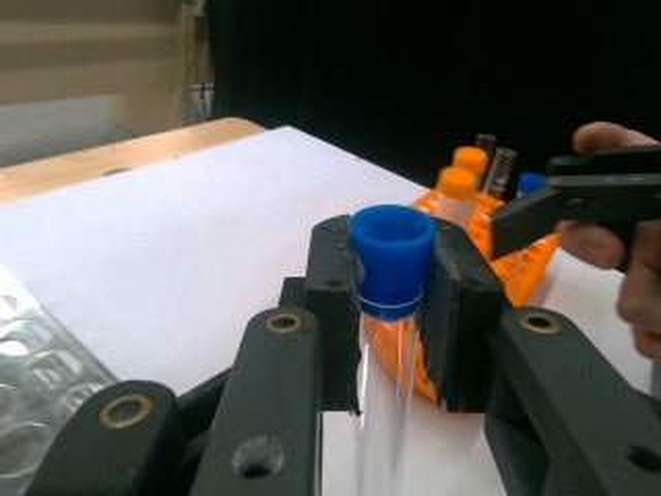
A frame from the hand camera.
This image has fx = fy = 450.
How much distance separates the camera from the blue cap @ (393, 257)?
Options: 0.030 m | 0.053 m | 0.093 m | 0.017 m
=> 0.093 m
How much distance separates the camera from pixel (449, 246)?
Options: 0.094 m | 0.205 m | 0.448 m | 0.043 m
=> 0.094 m
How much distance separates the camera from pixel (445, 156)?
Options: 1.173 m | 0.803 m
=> 1.173 m
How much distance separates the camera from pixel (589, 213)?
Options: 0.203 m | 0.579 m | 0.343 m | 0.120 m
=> 0.203 m
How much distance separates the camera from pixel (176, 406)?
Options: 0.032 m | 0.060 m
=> 0.060 m
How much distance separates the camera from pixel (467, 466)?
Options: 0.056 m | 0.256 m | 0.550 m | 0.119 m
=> 0.256 m
